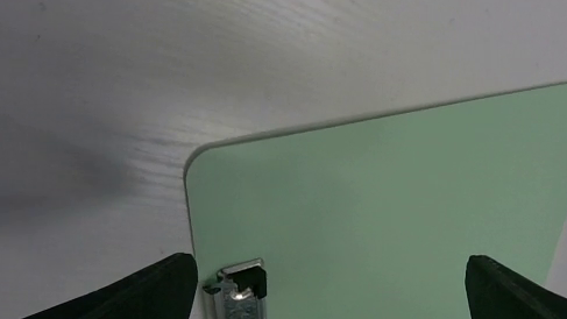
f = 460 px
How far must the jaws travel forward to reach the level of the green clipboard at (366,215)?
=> 0.071 metres.
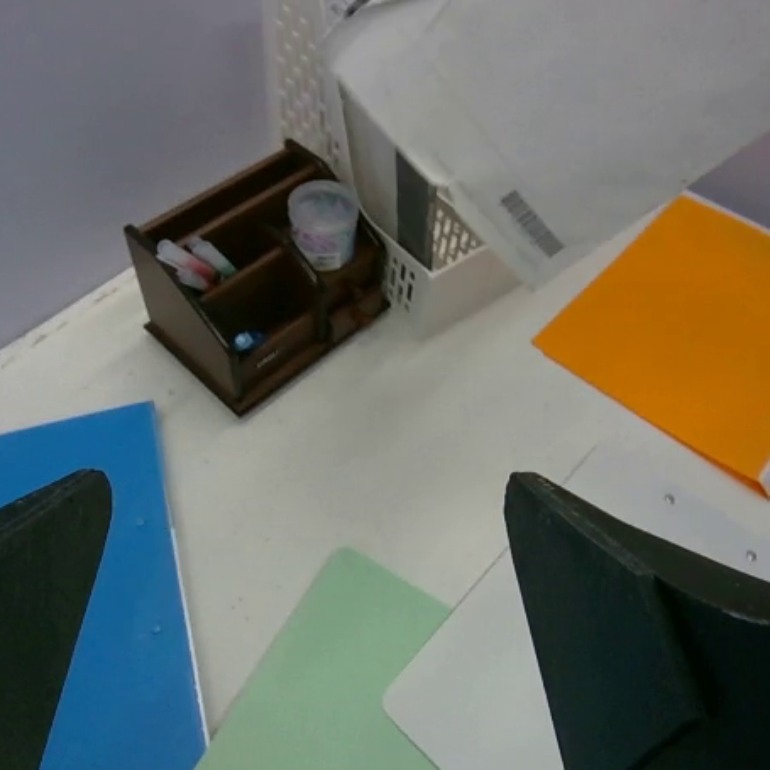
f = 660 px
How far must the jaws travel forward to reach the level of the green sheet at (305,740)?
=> 0.027 metres.
